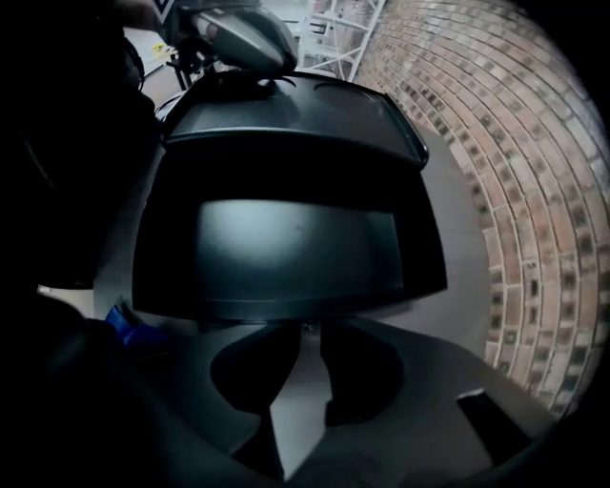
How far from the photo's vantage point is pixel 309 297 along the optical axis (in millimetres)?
137

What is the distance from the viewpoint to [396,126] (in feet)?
0.389

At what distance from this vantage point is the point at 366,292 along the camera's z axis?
147 mm

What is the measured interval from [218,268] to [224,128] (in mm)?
124

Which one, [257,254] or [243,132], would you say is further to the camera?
[257,254]

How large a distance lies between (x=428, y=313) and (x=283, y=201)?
24.6 cm

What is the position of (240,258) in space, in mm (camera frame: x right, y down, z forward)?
(-66, 19, 138)

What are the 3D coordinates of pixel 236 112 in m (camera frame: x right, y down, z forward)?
(-0.057, -0.106, 0.089)

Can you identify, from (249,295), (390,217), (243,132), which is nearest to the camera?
(243,132)

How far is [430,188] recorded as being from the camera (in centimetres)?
21.5

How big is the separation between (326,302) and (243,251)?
0.097 metres

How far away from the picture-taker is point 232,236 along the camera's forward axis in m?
0.142

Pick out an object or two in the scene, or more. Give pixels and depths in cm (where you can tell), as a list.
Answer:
- crumpled blue cloth (129, 328)
- black tray (295, 249): 14.5 cm

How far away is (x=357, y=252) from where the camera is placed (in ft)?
0.515

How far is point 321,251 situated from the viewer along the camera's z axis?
14.9 cm

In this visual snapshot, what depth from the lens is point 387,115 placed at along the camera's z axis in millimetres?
121

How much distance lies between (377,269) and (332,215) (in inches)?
3.23

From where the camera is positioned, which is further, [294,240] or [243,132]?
[294,240]
